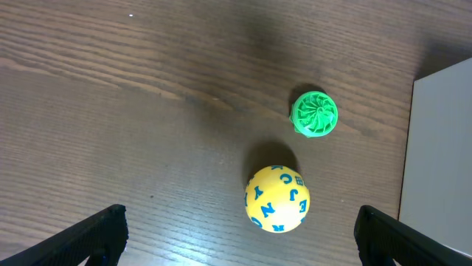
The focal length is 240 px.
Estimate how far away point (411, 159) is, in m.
0.270
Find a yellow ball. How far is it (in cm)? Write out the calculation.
Location: (277, 193)
Endpoints: (277, 165), (277, 232)
Span in pixels = 232 - 165 = 67 px
Real span ≈ 6.2 cm
Distance = focal length · real span / span in pixels = 240 · 6.2 / 67 = 22.2 cm
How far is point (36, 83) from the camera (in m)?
0.280
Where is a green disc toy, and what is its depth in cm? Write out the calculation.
Location: (313, 115)
Endpoints: (290, 114), (337, 114)
Span in pixels = 337 - 290 = 47 px
Real span ≈ 5.2 cm
Distance = focal length · real span / span in pixels = 240 · 5.2 / 47 = 26.6 cm
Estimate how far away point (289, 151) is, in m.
0.288
